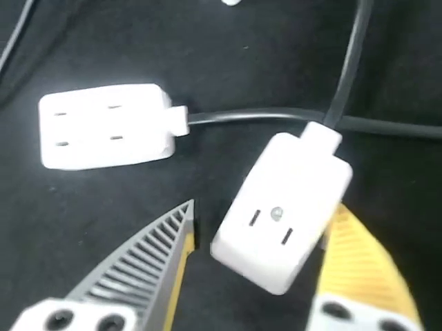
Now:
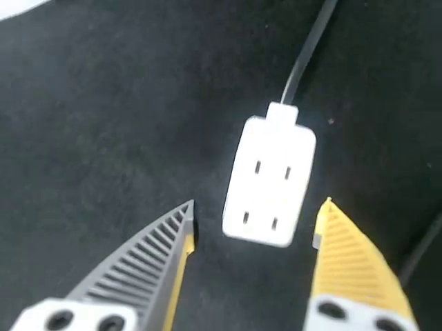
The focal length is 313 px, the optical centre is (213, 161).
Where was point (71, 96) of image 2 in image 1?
hidden
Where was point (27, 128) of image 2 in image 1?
hidden
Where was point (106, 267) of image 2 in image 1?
on the gripper
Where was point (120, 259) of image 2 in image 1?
on the gripper
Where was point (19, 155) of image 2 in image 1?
hidden
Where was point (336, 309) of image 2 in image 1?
on the gripper
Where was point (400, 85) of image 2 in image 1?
out of view
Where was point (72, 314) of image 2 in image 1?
on the gripper
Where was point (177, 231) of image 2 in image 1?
on the gripper
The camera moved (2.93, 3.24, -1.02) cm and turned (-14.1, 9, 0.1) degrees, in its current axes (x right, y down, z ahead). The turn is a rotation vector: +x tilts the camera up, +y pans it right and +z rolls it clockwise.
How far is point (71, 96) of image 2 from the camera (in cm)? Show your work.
In image 1: hidden, so can't triangulate
Depth by eye ≈ 13.8 cm
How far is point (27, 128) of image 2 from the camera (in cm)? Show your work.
In image 1: hidden, so can't triangulate
Depth by eye ≈ 14.3 cm
